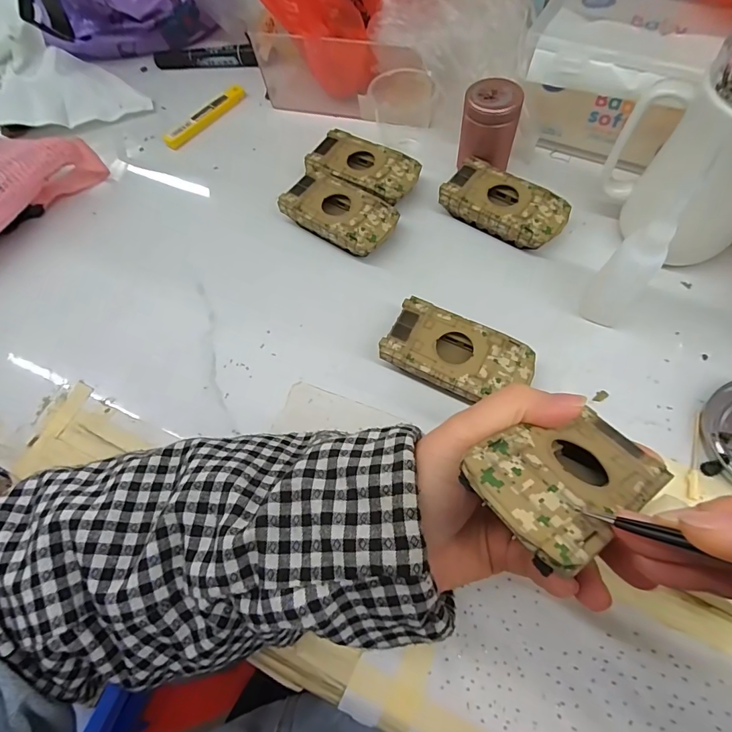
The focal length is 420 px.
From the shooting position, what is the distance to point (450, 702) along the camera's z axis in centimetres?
21.7

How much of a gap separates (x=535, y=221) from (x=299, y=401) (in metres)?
0.22

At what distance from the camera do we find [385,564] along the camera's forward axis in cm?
15.4

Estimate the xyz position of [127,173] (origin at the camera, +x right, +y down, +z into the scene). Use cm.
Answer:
(-23.4, -18.9, 41.1)

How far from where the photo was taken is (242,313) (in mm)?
333

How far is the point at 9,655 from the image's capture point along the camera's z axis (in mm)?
189

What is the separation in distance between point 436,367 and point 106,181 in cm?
37.7

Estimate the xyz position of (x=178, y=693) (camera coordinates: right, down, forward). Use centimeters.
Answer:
(-27.8, 48.6, 62.1)

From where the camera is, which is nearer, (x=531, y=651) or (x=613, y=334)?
(x=531, y=651)

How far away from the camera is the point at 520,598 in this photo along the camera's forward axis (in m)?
0.23

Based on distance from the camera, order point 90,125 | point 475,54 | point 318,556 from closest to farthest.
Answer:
point 318,556 → point 475,54 → point 90,125

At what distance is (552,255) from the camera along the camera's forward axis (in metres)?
0.33

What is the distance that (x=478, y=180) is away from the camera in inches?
13.41

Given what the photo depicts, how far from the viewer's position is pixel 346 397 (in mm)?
297

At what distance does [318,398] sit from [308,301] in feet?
0.27

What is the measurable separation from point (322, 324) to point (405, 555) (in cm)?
20.3

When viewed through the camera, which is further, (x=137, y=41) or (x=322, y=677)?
(x=137, y=41)

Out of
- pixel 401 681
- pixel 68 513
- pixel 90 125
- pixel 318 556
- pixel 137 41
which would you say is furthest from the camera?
pixel 137 41

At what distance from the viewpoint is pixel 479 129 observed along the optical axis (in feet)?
1.11

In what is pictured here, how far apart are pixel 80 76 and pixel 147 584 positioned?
0.54 metres

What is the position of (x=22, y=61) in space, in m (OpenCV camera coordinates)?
(-0.412, -0.366, 0.502)

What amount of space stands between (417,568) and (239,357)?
0.706 ft

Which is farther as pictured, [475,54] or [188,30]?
[188,30]
